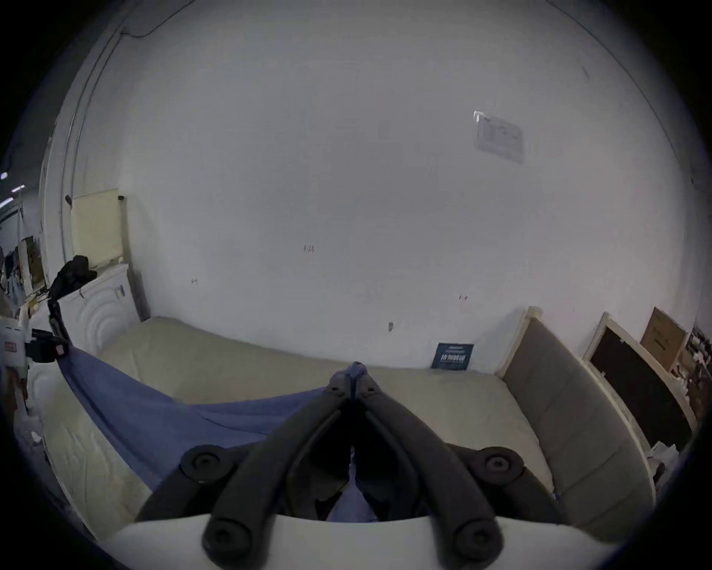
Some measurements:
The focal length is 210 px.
Question: I'd like the distance from the camera to the spot at pixel (510, 232). [inches] Number only.
Answer: 26

Question: What's the distance to the spot at pixel (342, 180) from the camera position in inches? Number only.
Answer: 26

Question: what depth is the spot at pixel (434, 196) at
[inches] Number only.
Answer: 25

Question: Length of the straight line joining the spot at pixel (415, 137) and the spot at pixel (176, 292) in inches? Number only.
Answer: 54

Question: which of the spot at pixel (415, 137) and the spot at pixel (213, 257) does the camera see from farther away
Answer: spot at pixel (213, 257)

Question: How far from the camera would you say the spot at pixel (176, 292) is in inches? Number only.
Answer: 35

